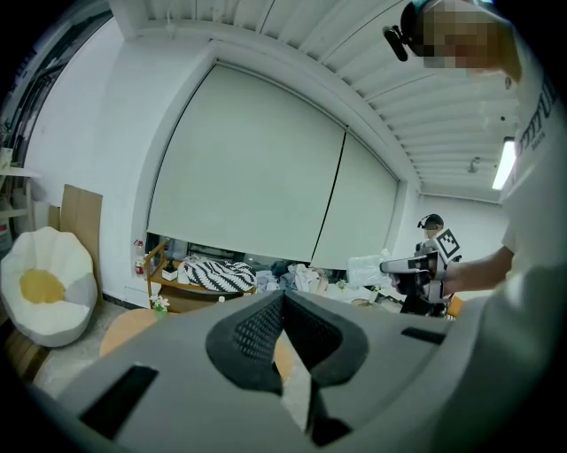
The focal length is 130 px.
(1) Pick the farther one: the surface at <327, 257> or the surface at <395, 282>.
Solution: the surface at <327, 257>
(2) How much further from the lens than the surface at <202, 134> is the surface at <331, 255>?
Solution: 83 centimetres
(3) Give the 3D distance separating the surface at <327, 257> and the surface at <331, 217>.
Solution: 55 centimetres
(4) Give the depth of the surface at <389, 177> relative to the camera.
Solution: 209 centimetres
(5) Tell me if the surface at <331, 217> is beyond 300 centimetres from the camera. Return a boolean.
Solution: false
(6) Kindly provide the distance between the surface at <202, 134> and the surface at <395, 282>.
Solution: 151 centimetres
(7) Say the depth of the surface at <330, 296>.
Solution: 168 centimetres
